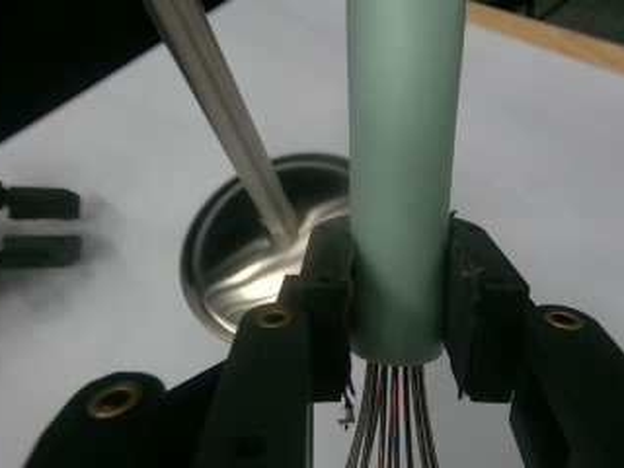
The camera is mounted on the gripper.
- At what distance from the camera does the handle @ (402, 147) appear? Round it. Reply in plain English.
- Seen from the camera, the handle @ (402, 147) lies at a depth of 0.08 m.
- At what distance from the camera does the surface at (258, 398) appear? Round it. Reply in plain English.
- Seen from the camera, the surface at (258, 398) lies at a depth of 0.05 m.
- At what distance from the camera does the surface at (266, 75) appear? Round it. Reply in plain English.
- Seen from the camera, the surface at (266, 75) lies at a depth of 0.39 m.
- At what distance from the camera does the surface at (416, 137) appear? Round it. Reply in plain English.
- Seen from the camera, the surface at (416, 137) lies at a depth of 0.08 m.
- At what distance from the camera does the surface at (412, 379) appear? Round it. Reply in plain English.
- Seen from the camera, the surface at (412, 379) lies at a depth of 0.09 m.
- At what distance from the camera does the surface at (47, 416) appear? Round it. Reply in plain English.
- Seen from the camera, the surface at (47, 416) lies at a depth of 0.25 m.
